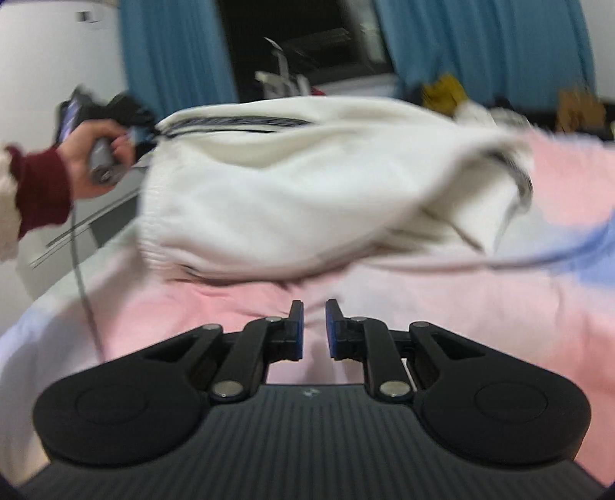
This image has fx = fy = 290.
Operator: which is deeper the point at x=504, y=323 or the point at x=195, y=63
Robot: the point at x=195, y=63
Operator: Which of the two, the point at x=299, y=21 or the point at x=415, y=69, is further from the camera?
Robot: the point at x=299, y=21
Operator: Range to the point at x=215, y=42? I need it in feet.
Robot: 5.0ft
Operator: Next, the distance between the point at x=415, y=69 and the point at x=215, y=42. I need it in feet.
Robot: 4.3ft
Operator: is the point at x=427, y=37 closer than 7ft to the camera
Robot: yep
